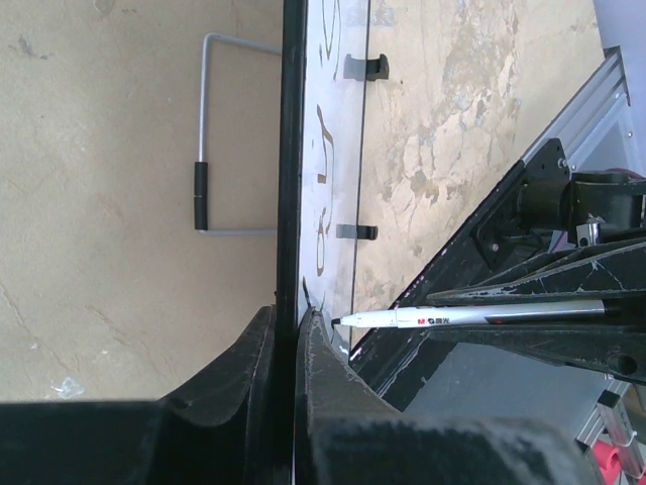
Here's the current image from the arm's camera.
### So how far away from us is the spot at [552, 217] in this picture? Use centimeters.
About 52.2 centimeters.

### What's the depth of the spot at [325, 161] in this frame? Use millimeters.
Approximately 149 millimeters.

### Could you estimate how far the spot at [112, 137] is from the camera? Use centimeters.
Estimated at 30.4 centimeters.

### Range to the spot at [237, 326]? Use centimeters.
I'd say 38.1 centimeters.

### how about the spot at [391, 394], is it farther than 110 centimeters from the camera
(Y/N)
N

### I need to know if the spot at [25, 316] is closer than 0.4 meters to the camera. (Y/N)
Y

